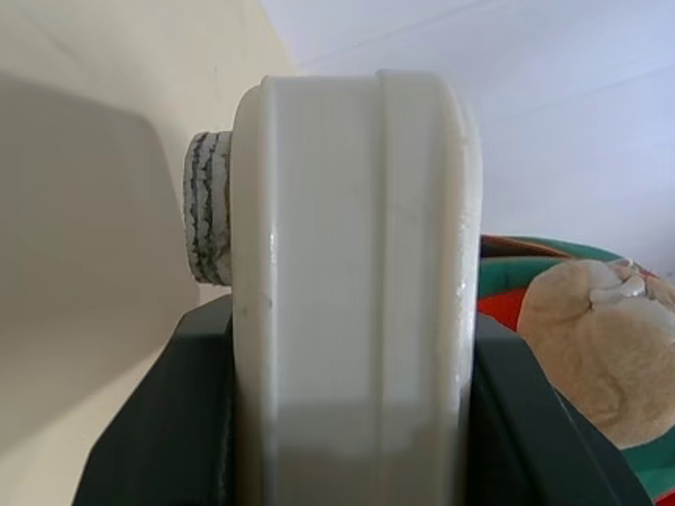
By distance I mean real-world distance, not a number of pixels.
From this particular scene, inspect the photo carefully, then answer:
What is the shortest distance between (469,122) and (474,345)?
2.7cm

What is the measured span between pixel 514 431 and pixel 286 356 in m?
0.02

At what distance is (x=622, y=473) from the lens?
63 mm

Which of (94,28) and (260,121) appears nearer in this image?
(260,121)

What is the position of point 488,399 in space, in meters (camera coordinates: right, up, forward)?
(0.016, -0.016, 0.068)

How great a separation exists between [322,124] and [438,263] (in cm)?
2.0

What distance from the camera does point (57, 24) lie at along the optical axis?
0.603ft

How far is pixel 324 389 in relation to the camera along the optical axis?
0.219ft

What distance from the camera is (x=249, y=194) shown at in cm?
6.9

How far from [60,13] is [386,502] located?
0.18 meters

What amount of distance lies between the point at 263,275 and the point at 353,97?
22 millimetres

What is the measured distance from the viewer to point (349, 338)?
67 millimetres

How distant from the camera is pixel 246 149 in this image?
70mm

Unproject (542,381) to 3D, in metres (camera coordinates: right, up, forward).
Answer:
(0.023, -0.015, 0.071)

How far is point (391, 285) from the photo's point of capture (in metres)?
0.07

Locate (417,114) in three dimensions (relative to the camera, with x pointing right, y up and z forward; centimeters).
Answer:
(0.9, 1.5, 7.0)

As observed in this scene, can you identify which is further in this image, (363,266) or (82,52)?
(82,52)

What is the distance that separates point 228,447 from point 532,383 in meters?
0.03

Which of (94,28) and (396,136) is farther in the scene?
(94,28)

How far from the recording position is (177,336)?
0.08 meters

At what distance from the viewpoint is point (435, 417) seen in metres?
0.07
